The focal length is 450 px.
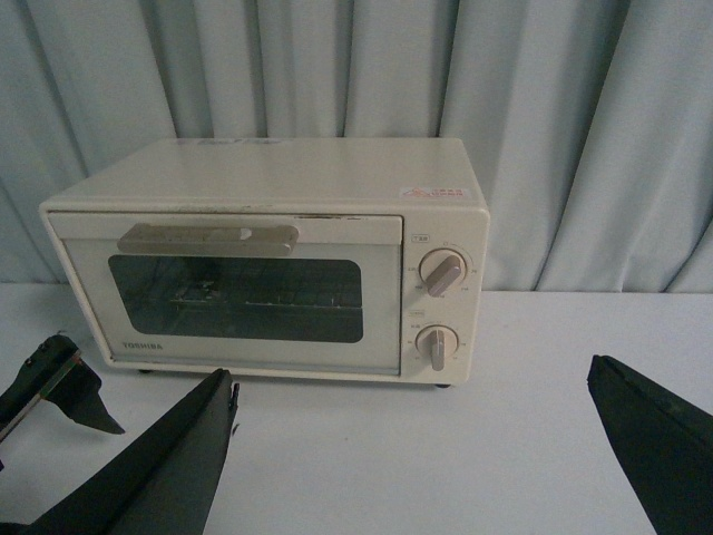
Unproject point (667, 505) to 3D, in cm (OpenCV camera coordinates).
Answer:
(5.6, 4.2, 7.9)

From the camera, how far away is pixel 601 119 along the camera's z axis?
0.456 metres

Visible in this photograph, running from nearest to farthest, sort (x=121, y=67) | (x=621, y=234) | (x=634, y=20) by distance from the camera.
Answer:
1. (x=634, y=20)
2. (x=121, y=67)
3. (x=621, y=234)

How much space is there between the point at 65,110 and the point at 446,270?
46.9 centimetres

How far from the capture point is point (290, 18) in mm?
432

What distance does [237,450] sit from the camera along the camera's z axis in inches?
15.41

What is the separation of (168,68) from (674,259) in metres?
0.652

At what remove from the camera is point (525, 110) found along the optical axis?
465 mm

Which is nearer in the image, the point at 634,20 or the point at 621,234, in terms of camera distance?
the point at 634,20

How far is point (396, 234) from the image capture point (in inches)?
13.34

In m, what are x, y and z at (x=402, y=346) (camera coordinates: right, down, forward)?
(0.041, 0.065, 0.398)

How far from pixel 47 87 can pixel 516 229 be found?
1.849 ft

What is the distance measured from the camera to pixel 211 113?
1.641 ft

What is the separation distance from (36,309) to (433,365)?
0.535 metres

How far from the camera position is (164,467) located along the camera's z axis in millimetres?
71

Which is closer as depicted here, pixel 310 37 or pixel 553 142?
pixel 310 37

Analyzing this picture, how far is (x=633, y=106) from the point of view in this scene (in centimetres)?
44.2

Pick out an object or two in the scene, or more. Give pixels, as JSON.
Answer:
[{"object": "whole oven", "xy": [266, 177]}]
